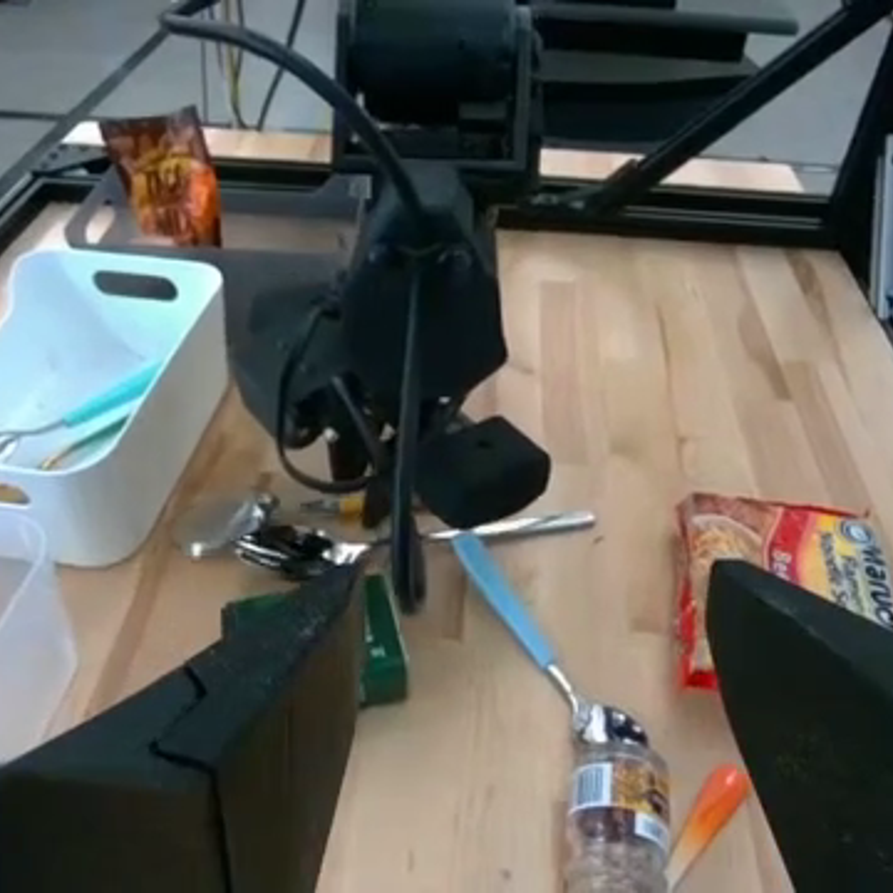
Teleop check: in the wrist view, should I jog up or down to line up with the green packet at [385, 673], and how far? Answer: 6.4 inches down
Range to the green packet at [385, 673]? Answer: approximately 14.4 inches
You're looking through the wrist camera. How would you move to aim straight at the blue-handled utensil at [599, 720]? Answer: 2.0 inches right; 7.5 inches down
Side offset from my fingertips to the green packet at [385, 673]? Answer: 1.9 inches left
How far ahead of the fingertips, along the approach axis, is the blue-handled utensil at [599, 720]? Answer: approximately 8.5 inches
